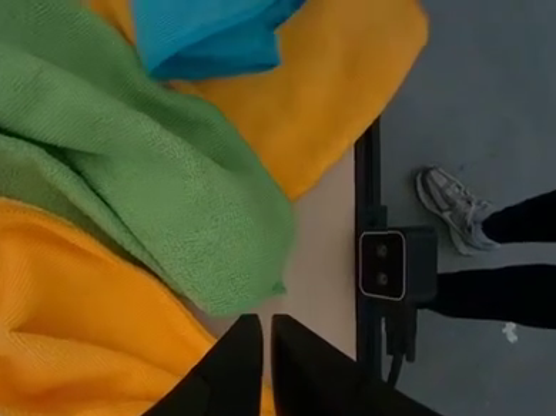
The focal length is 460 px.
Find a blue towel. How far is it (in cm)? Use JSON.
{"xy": [204, 37], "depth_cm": 24.2}
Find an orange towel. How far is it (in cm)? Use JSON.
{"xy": [77, 341], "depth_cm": 25.9}
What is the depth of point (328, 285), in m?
0.32
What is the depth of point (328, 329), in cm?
32.3
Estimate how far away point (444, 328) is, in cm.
135.4
